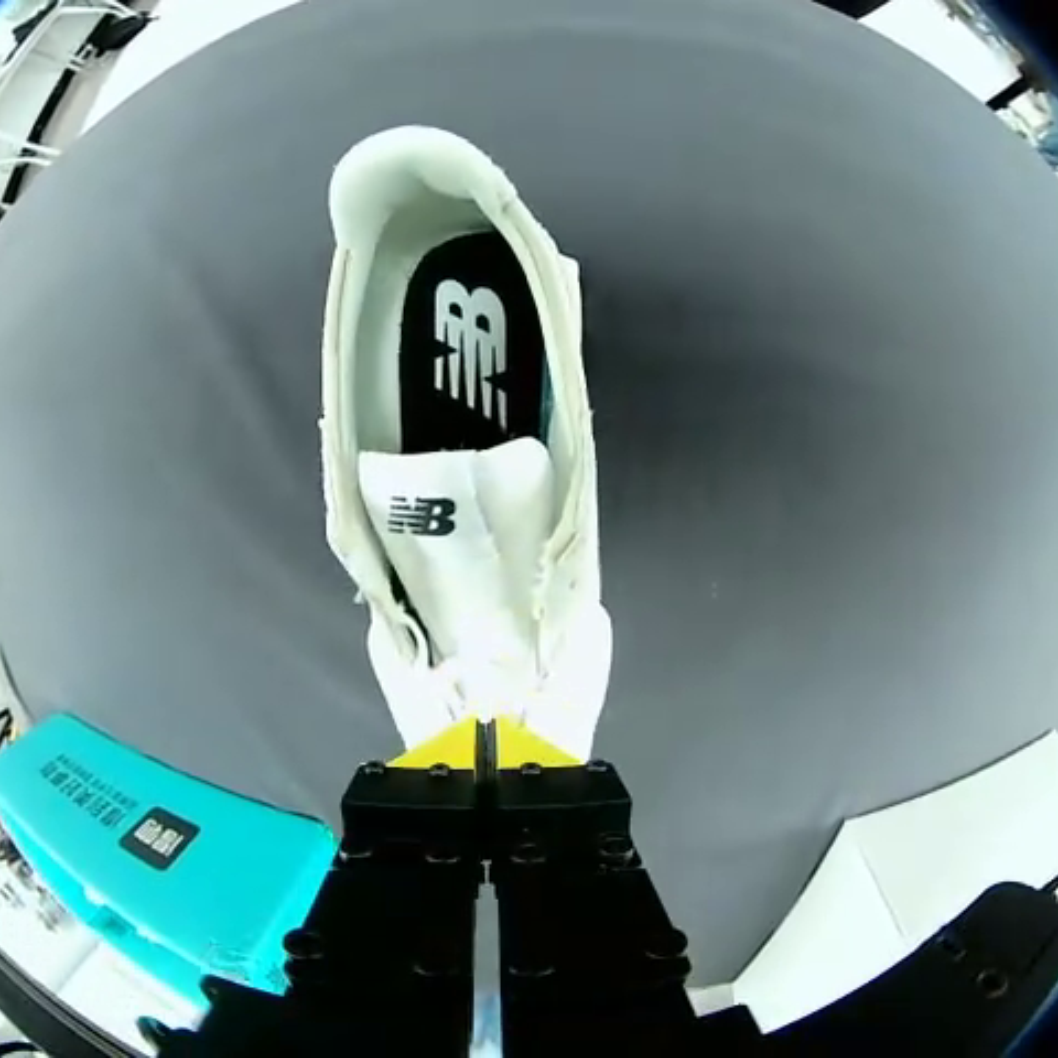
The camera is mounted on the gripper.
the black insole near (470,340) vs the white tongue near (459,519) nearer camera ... the white tongue
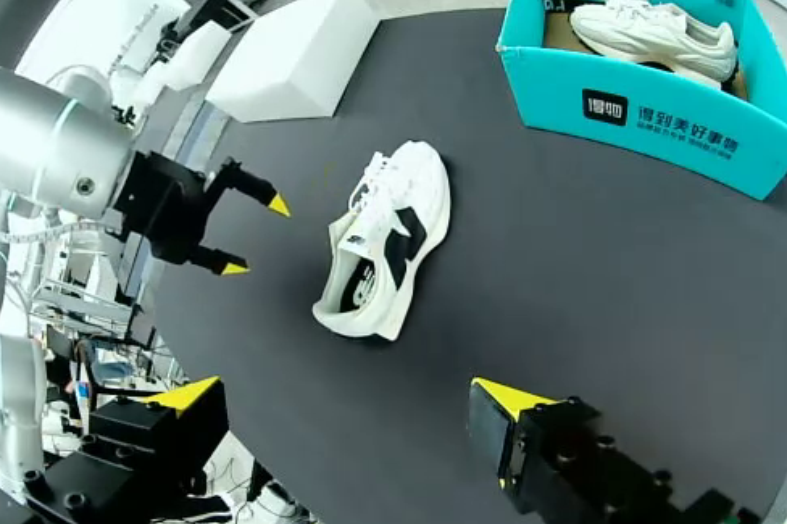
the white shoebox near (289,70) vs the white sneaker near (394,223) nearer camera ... the white sneaker
